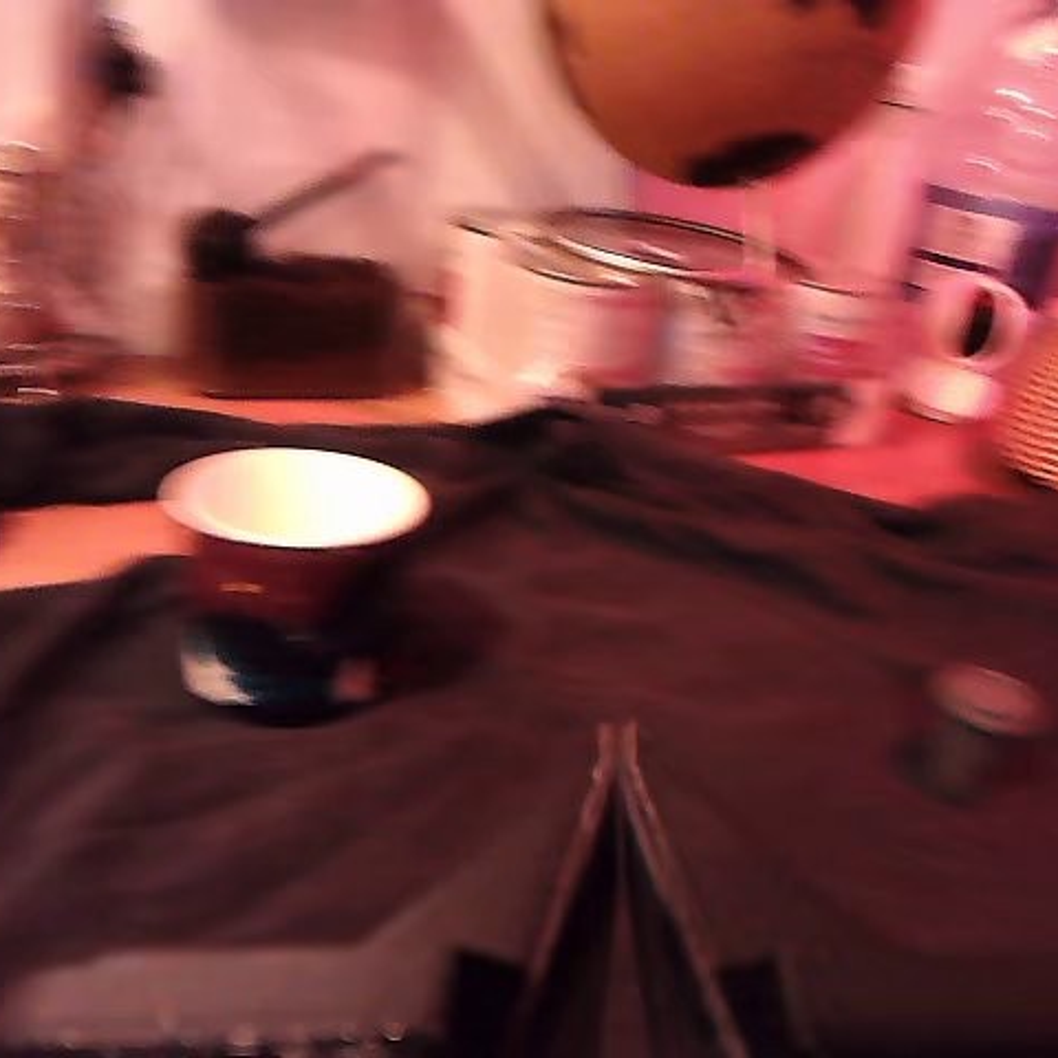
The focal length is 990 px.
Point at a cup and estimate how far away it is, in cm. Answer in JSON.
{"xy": [320, 622], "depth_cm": 33.9}
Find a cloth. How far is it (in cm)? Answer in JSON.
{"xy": [605, 571], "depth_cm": 49.9}
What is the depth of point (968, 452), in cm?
77.9
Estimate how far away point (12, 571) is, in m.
0.423
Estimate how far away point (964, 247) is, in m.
0.863
